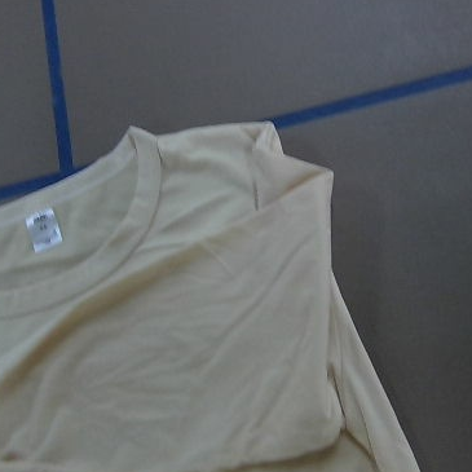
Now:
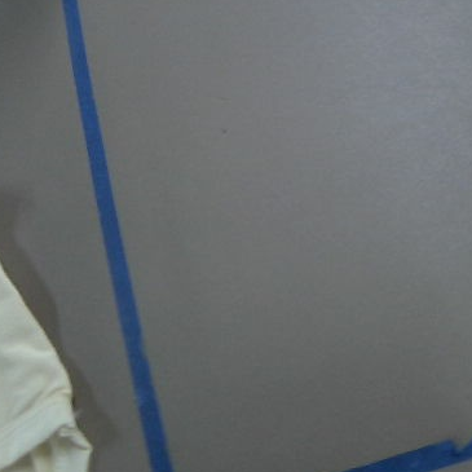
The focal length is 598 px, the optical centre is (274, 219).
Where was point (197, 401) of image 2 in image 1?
[92, 106]
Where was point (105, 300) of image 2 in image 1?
[39, 47]
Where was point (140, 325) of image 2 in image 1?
[61, 62]
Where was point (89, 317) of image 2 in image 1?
[28, 57]
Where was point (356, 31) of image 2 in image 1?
out of view
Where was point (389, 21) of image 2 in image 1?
out of view
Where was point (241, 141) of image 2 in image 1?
out of view
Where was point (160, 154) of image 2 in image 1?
out of view
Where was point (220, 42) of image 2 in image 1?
out of view
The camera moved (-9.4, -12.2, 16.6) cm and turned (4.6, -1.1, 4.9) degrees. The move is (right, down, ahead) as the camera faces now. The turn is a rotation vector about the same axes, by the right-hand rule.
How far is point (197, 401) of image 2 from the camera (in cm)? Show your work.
Match in image 1: (92, 106)
Lens distortion: small
Without the rotation = (92, 106) rotated by (-4.6, 1.1, -4.9) degrees = (100, 171)
Disparity in y = 171 − 401 = -230 px
Pixels from centre = 171 − 219 = -48 px
Depth = (focal length × move down − pixels from centre × move ahead) / disparity = (598 × (-12.2) − (-48) × 16.6) / (-230) = (-7295.6 − (-796.8)) / (-230) = -6498.8 / (-230) = 28.3 cm
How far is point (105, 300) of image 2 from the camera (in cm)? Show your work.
Match in image 1: (39, 47)
Lens distortion: small
Without the rotation = (39, 47) rotated by (-4.6, 1.1, -4.9) degrees = (45, 118)
Disparity in y = 118 − 300 = -182 px
Pixels from centre = 118 − 219 = -101 px
Depth = (focal length × move down − pixels from centre × move ahead) / disparity = (598 × (-12.2) − (-101) × 16.6) / (-182) = (-7295.6 − (-1676.6)) / (-182) = -5619 / (-182) = 30.9 cm
